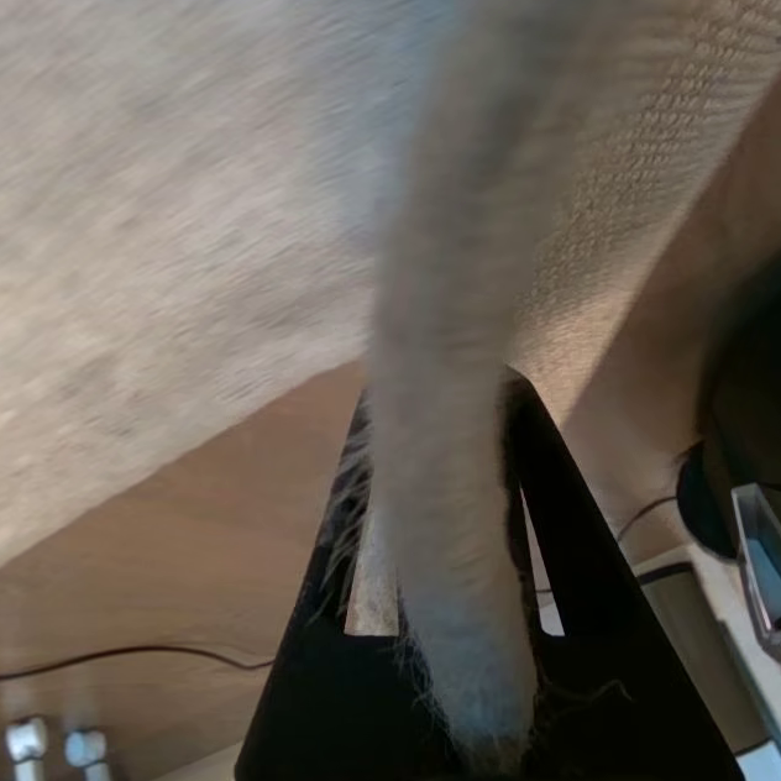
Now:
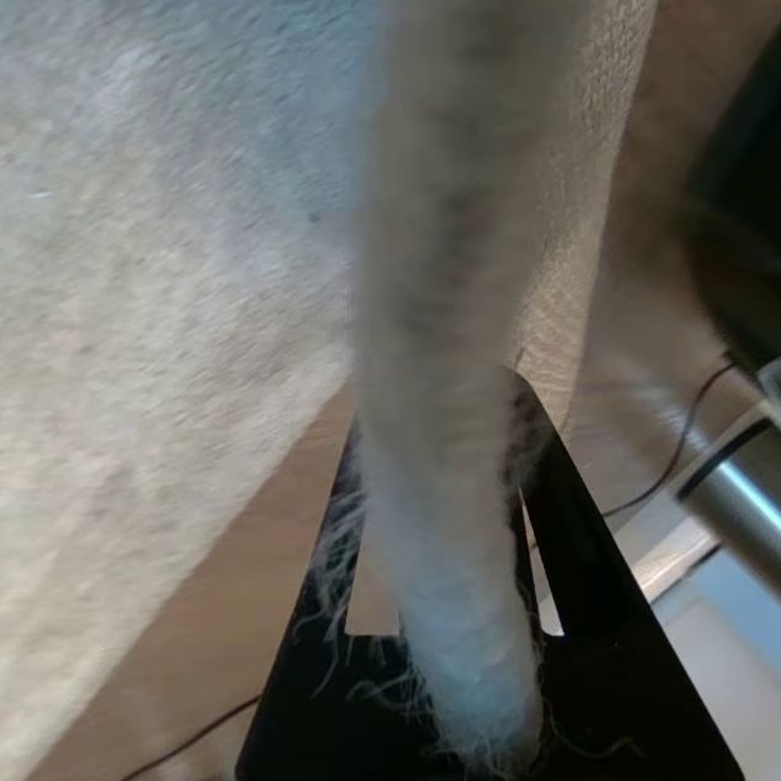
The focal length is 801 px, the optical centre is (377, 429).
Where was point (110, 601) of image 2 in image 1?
[39, 486]
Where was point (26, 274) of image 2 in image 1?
[110, 128]
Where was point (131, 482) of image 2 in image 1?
[112, 373]
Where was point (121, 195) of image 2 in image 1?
[225, 92]
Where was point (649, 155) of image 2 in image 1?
[681, 264]
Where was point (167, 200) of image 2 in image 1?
[262, 115]
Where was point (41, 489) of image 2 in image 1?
[28, 345]
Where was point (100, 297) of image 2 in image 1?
[164, 179]
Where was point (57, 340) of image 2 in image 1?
[108, 203]
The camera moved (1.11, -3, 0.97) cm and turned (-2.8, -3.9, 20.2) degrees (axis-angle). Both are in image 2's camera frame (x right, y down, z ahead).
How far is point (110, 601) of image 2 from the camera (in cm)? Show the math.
Same point in image 1: (39, 486)
Lens distortion: small
With the camera's turn undone = (39, 486) rotated by (2.8, 3.9, -20.2) degrees = (134, 547)
Parallax in y = 547 - 601 = -54 px
Pixels from centre = 547 - 429 = 118 px
Depth = (focal length * move down - pixels from centre * move ahead) / parallax = (801 * (-3) - 118 * 0.97) / (-54) = (-2403 - 114.46) / (-54) = -2517.46 / (-54) = 46.6 cm
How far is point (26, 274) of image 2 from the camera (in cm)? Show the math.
Same point in image 1: (110, 128)
Lens distortion: small
With the camera's turn undone = (110, 128) rotated by (2.8, 3.9, -20.2) degrees = (72, 193)
Parallax in y = 193 - 274 = -81 px
Pixels from centre = 193 - 429 = -236 px
Depth = (focal length * move down - pixels from centre * move ahead) / parallax = (801 * (-3) - (-236) * 0.97) / (-81) = (-2403 - (-228.92)) / (-81) = -2174.08 / (-81) = 26.8 cm
